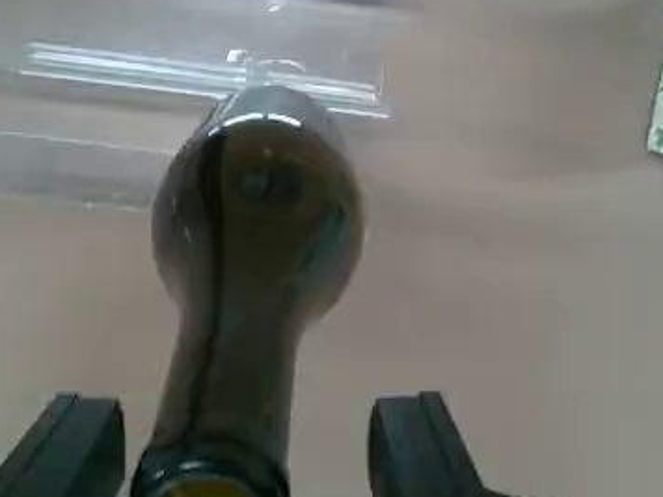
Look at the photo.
i need the depth for the surface at 606,369
[cm] 62.4 cm
I'd like the distance from the camera to the surface at 142,276. [cm] 57.7 cm
Give me the depth of the surface at 228,332. [cm] 17.1 cm
Which of the two, the surface at 645,319 or the surface at 189,388, is further from the camera? The surface at 645,319
